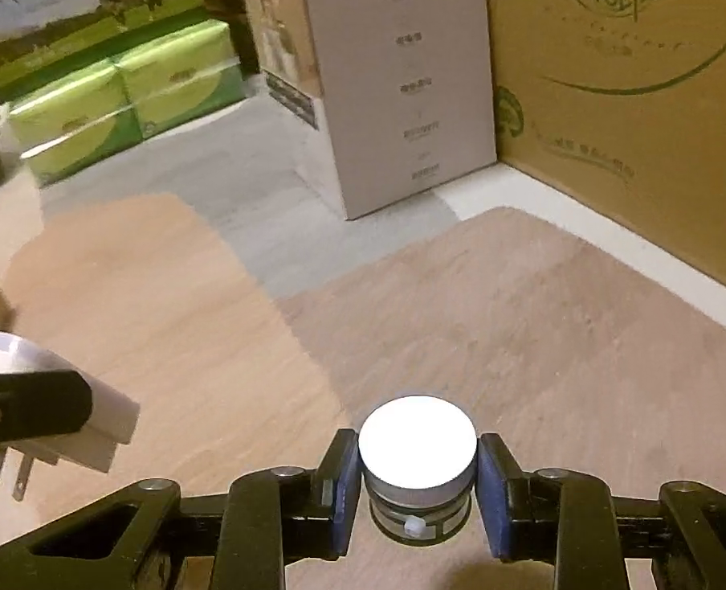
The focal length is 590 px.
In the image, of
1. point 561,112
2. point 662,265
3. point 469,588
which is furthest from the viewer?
point 561,112

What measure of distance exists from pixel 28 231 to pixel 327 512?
537 mm

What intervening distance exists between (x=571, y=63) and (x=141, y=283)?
0.32 m

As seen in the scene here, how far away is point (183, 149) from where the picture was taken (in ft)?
1.91

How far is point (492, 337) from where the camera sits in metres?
0.31

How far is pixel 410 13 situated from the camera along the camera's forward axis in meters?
0.36

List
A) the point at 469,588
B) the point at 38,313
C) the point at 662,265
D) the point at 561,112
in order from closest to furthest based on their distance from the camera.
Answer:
1. the point at 469,588
2. the point at 662,265
3. the point at 561,112
4. the point at 38,313

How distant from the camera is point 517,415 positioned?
0.882 feet

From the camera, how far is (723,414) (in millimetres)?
242

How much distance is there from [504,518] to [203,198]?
0.44 meters

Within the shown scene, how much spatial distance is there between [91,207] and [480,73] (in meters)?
0.37

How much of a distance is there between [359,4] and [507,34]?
0.350 ft

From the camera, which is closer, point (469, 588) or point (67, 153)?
point (469, 588)

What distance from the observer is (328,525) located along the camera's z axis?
0.311 feet

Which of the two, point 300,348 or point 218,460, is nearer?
point 218,460

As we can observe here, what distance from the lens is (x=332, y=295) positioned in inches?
14.20

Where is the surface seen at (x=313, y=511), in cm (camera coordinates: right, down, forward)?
(-0.9, 3.6, 9.6)

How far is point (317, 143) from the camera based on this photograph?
0.41m

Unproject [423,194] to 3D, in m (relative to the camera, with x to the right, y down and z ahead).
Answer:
(0.044, -0.074, 0.433)

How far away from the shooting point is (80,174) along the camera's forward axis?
594mm

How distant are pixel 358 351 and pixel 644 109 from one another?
210mm

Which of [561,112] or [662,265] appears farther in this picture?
[561,112]

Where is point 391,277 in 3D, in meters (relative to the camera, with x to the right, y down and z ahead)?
(0.017, -0.010, 0.364)
